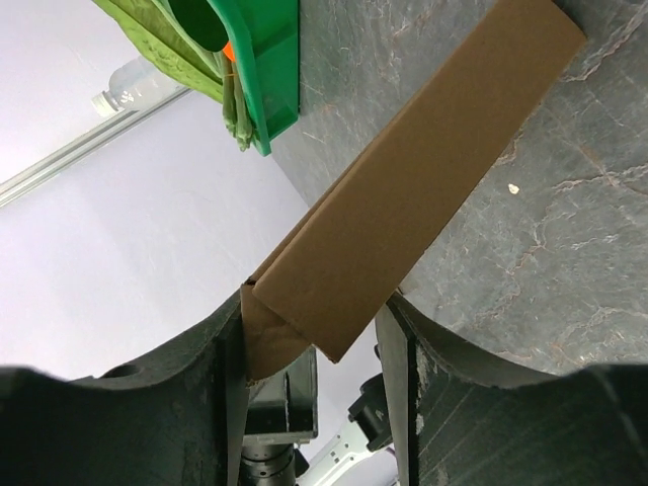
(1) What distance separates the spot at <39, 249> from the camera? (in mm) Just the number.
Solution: 863
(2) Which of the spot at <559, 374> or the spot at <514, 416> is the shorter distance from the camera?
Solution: spot at <514, 416>
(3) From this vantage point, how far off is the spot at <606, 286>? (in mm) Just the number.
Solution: 188
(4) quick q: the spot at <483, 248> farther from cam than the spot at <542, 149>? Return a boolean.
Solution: true
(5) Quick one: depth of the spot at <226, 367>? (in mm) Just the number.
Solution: 92
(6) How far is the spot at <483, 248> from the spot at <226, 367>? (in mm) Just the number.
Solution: 228
